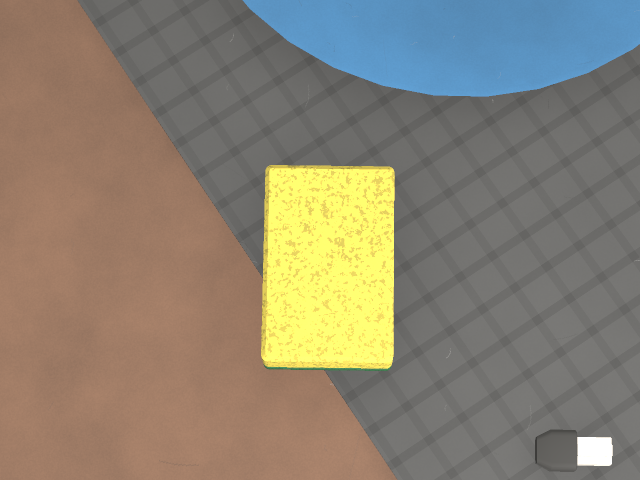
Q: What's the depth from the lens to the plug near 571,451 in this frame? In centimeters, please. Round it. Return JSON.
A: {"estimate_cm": 73}
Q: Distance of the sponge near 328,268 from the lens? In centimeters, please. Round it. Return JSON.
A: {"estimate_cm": 74}
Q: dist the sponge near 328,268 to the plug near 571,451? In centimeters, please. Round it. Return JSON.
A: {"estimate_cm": 13}
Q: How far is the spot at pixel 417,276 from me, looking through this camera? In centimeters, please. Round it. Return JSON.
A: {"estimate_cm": 76}
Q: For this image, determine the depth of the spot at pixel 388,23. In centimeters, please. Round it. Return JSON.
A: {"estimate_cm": 78}
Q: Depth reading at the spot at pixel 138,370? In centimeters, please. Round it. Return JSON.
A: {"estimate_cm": 76}
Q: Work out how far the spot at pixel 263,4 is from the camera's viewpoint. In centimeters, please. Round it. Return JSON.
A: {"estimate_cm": 77}
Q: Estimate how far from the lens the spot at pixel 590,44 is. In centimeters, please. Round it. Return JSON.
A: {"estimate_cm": 77}
